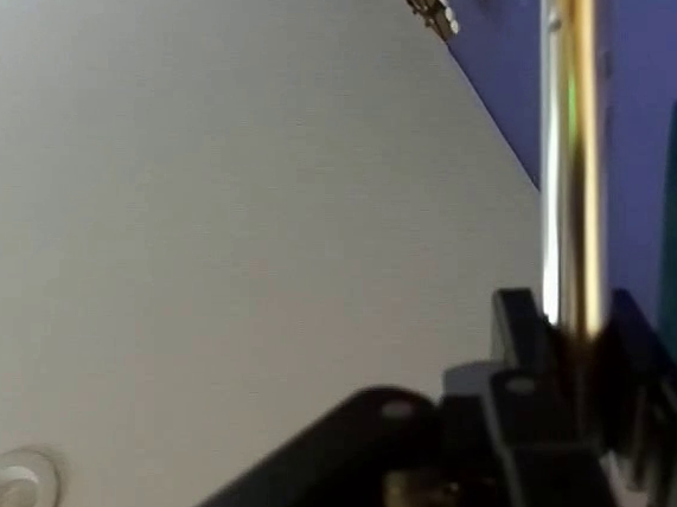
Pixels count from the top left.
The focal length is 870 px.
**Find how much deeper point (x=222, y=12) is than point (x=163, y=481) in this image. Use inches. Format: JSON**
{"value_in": 18.8}

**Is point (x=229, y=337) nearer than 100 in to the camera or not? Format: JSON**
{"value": true}

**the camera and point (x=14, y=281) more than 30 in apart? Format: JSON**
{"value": true}

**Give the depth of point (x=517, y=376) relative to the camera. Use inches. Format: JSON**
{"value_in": 5.0}

